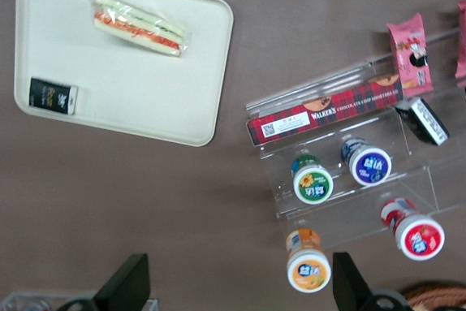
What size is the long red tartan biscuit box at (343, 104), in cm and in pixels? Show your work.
Real size ≈ 23.6 cm
Endpoints: (251, 135), (401, 85)
Size in pixels = √((401 - 251)² + (135 - 85)²) = 158 px
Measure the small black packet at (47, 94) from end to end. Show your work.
Real size ≈ 8.0 cm
Endpoints: (30, 91), (75, 101)
Size in pixels = √((75 - 30)² + (101 - 91)²) = 46 px
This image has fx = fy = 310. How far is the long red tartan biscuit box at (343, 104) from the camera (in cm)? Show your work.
Depth = focal length · real size / size in pixels = 310 · 23.6 / 158 = 46.3 cm
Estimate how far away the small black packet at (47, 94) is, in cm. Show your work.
Depth = focal length · real size / size in pixels = 310 · 8.0 / 46 = 53.9 cm
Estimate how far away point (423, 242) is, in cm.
38.2
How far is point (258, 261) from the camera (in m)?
0.64
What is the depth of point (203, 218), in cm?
62.8
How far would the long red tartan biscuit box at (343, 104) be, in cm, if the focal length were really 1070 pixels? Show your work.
Depth = focal length · real size / size in pixels = 1070 · 23.6 / 158 = 159.8 cm
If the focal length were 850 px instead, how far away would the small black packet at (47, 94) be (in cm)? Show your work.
Depth = focal length · real size / size in pixels = 850 · 8.0 / 46 = 147.8 cm
